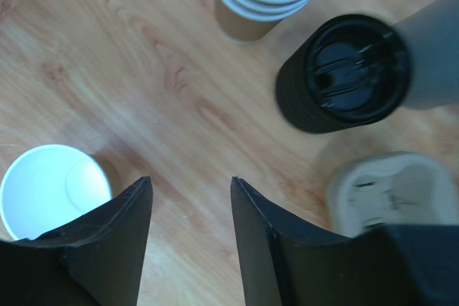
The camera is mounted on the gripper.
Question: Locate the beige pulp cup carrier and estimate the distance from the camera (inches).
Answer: column 393, row 188, 11 in

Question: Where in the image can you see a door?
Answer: not visible

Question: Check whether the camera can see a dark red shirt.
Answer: nope

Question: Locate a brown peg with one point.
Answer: not in view

